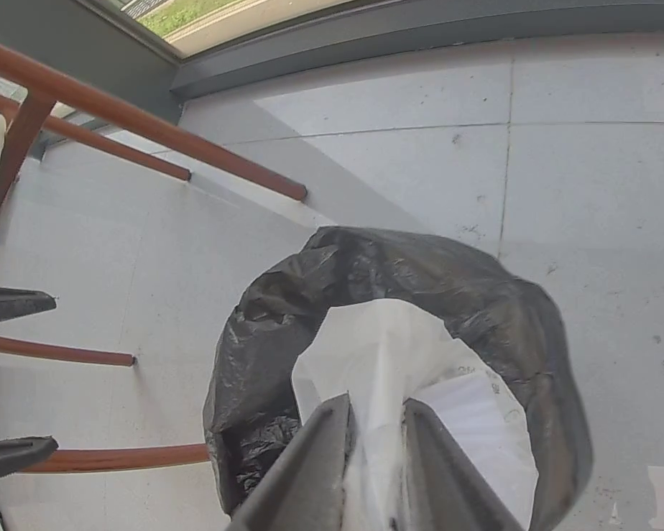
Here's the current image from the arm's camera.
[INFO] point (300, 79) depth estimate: 644 mm
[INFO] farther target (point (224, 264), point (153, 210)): point (153, 210)
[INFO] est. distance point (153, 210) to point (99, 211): 341 mm
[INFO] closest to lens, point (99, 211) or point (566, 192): point (566, 192)
